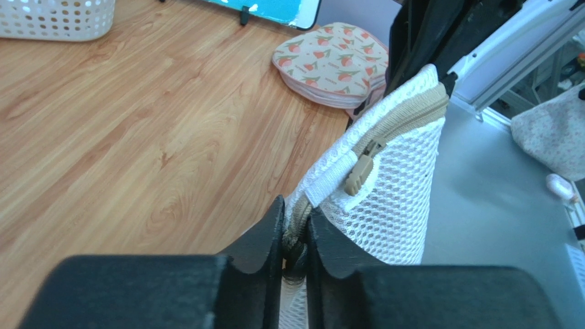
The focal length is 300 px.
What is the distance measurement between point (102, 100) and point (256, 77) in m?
0.229

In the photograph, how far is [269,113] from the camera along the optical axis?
1.519 feet

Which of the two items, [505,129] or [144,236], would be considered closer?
[144,236]

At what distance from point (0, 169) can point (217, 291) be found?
36.5cm

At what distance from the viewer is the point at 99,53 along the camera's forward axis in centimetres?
40.0

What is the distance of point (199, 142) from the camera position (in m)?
0.384

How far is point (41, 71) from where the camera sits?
1.156 ft

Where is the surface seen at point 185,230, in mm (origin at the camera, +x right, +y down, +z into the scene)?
(-119, 67, 315)

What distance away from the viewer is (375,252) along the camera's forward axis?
0.514 ft

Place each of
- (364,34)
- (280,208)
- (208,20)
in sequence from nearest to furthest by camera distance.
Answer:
(280,208) < (208,20) < (364,34)

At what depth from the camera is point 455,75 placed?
0.184 meters

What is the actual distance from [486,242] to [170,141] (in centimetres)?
50.9

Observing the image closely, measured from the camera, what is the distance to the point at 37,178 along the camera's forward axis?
0.942 feet

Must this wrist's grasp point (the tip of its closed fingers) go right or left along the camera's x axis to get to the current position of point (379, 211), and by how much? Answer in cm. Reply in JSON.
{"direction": "right", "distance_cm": 4.1}

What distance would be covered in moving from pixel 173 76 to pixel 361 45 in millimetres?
424

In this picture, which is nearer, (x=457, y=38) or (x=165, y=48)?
(x=457, y=38)

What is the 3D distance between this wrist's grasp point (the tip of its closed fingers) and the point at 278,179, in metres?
0.251

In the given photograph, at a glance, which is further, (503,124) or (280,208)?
(503,124)

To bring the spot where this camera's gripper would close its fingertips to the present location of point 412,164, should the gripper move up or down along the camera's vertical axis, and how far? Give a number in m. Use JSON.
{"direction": "up", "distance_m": 0.020}

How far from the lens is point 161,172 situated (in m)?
0.341

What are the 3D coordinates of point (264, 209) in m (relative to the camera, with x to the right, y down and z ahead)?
(-0.039, 0.053, 0.366)

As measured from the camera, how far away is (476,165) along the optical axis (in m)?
0.606

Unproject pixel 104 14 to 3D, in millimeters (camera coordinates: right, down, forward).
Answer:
(-250, -199, 383)

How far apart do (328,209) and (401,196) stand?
42 mm

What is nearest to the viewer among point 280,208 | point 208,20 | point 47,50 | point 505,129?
point 280,208

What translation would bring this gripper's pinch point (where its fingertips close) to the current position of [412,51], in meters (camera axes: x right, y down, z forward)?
(0.071, -0.089, 0.030)

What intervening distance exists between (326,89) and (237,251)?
45.3 cm
